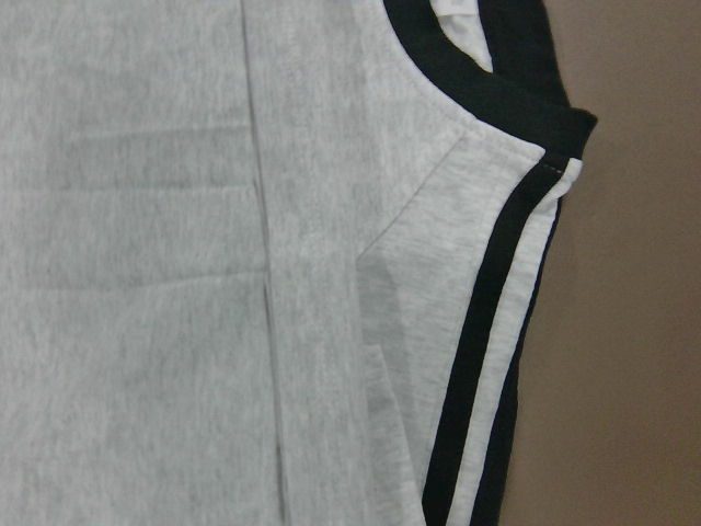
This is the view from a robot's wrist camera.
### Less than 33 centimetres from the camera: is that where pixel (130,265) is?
yes

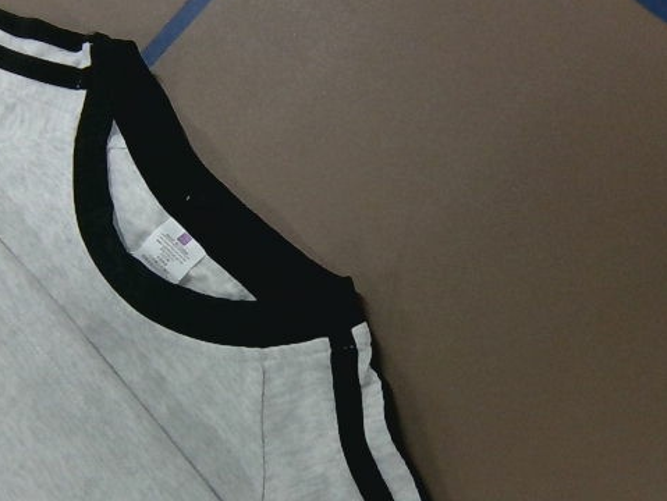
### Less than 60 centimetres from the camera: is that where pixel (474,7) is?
yes

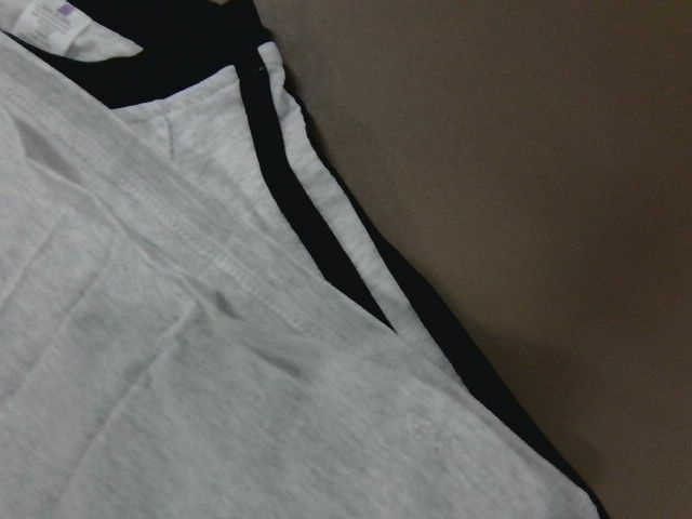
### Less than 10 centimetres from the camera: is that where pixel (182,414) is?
no

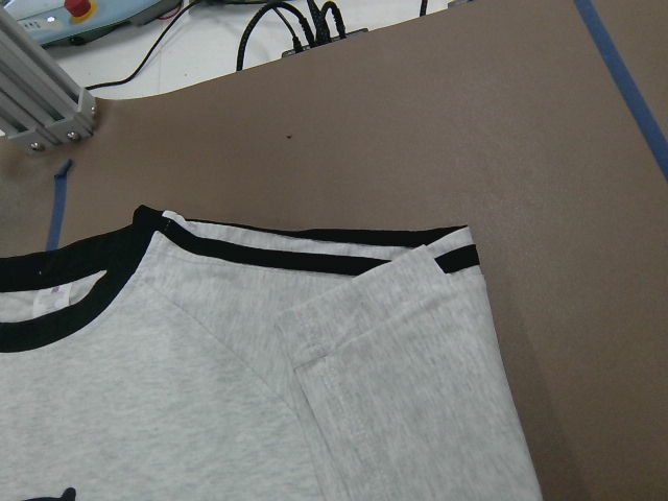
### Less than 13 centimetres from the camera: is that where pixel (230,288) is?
no

